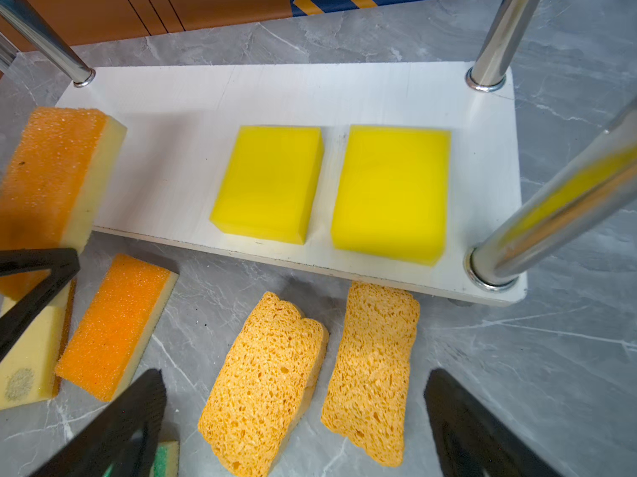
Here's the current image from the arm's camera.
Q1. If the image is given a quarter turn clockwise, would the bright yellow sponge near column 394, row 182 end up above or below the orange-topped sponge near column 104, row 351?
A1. below

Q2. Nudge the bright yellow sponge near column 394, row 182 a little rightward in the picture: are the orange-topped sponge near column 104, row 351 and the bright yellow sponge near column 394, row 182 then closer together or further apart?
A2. further apart

